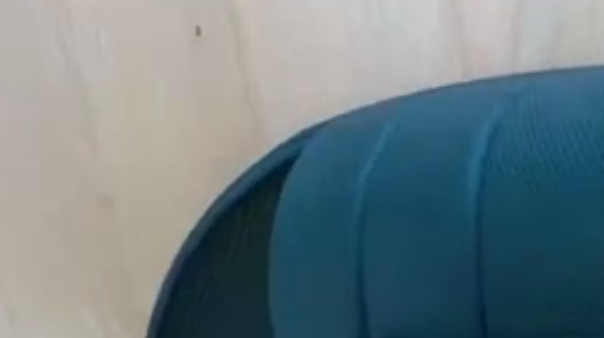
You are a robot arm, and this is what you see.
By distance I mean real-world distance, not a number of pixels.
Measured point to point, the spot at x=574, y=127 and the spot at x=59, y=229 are 14 centimeters apart.
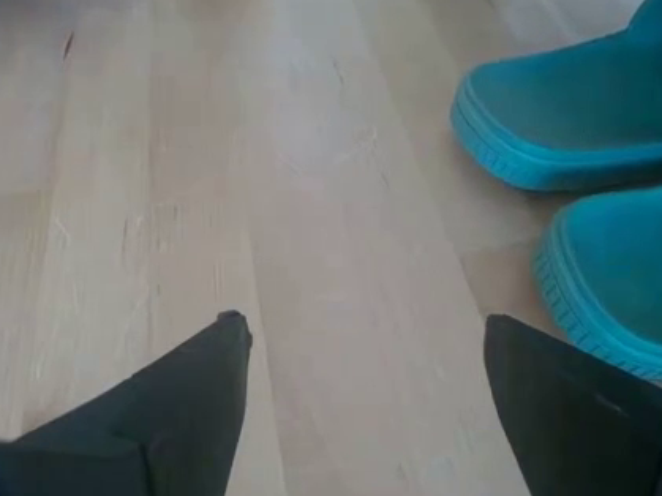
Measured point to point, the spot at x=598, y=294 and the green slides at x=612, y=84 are 14 centimeters apart.
